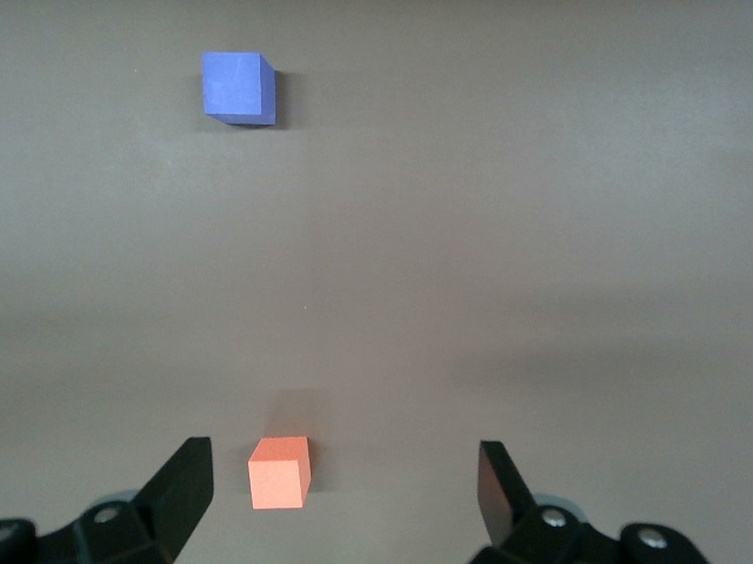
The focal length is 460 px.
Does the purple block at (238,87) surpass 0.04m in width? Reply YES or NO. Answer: YES.
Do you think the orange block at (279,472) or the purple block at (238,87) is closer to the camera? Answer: purple block
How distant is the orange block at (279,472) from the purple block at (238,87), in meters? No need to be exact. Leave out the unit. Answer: 0.43
